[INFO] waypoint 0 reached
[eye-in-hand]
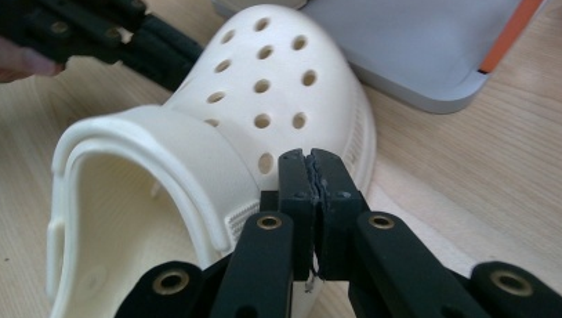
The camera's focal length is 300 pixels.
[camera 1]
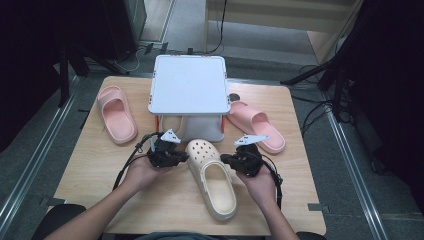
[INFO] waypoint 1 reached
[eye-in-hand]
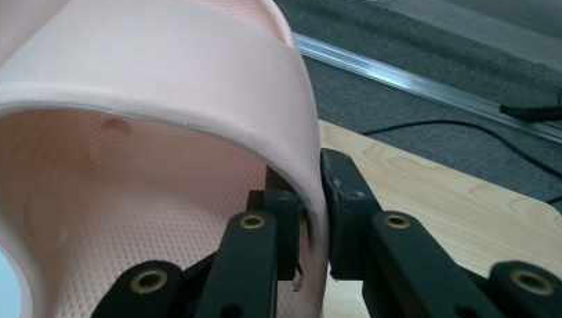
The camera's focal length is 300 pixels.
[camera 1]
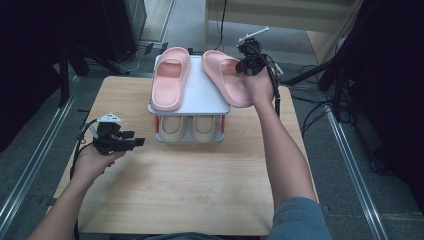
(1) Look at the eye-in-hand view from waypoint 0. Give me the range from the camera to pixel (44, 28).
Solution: 13.9 centimeters.
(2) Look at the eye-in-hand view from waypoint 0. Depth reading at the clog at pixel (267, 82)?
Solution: 13.5 centimeters.
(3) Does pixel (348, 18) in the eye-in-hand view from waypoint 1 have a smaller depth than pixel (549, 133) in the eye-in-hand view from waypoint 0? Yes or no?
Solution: No.
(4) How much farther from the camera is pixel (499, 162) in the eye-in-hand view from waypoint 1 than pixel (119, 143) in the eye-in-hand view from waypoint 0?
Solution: 97.5 centimeters.
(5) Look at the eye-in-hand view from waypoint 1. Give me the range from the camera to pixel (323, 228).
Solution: 8.4 centimeters.
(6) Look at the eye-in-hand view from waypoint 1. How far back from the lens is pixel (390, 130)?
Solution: 109.6 centimeters.
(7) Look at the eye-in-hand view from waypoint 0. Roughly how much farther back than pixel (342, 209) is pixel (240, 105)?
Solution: 4.5 centimeters.
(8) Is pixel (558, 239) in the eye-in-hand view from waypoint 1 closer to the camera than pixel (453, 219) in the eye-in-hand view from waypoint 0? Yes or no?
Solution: No.
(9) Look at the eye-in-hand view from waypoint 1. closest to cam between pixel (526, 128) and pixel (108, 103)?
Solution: Pixel (108, 103).
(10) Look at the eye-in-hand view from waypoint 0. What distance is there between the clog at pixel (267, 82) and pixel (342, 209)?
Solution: 7.8 centimeters.
